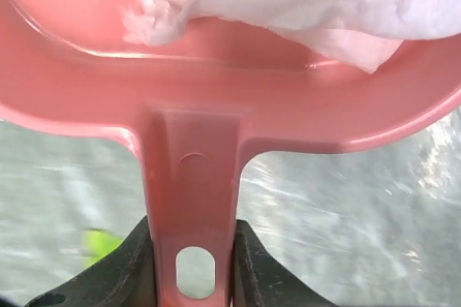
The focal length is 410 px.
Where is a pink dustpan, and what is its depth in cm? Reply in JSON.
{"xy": [23, 33], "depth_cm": 11.6}
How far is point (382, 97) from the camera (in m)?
0.10
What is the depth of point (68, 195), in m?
0.29
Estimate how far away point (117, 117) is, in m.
0.10
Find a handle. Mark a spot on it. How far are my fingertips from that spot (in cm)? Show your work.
Where the fingertips would meet: pixel (201, 229), depth ≈ 14.9 cm
Handle: pixel (190, 163), depth ≈ 11.3 cm
Forward = object depth - fingertip depth = 11.3 - 14.9 = -3.6 cm
Right of the fingertips ≈ -0.2 cm
Down from the fingertips ≈ -2.3 cm
Total distance = √(forward² + right² + down²) = √((-3.6)² + (-0.2)² + (-2.3)²) = 4.3 cm
